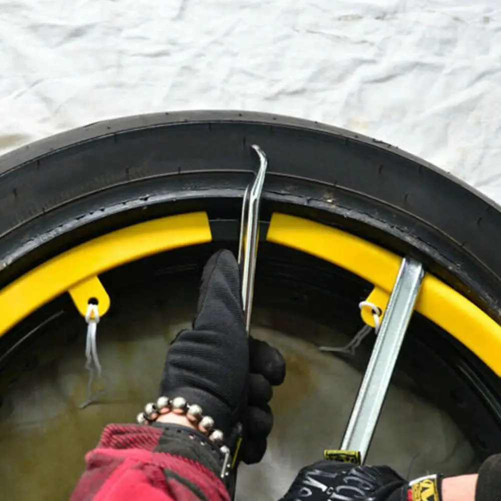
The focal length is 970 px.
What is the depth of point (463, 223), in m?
0.780
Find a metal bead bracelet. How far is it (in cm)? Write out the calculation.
Location: (183, 411)
Opposite edges: (146, 404), (223, 434)
Size in the image = √((223 - 146)² + (434 - 404)²) = 83 px
Actual size ≈ 6.0 cm
Depth = focal length × actual size / size in the image = 970 × 6.0 / 83 = 70.1 cm
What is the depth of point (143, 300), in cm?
84.5
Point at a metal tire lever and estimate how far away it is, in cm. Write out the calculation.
Location: (247, 257)
Opposite edges: (232, 497), (256, 144)
Size in the image = √((256 - 232)² + (497 - 144)²) = 354 px
Actual size ≈ 28.0 cm
Depth = focal length × actual size / size in the image = 970 × 28.0 / 354 = 76.7 cm
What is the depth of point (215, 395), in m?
0.708
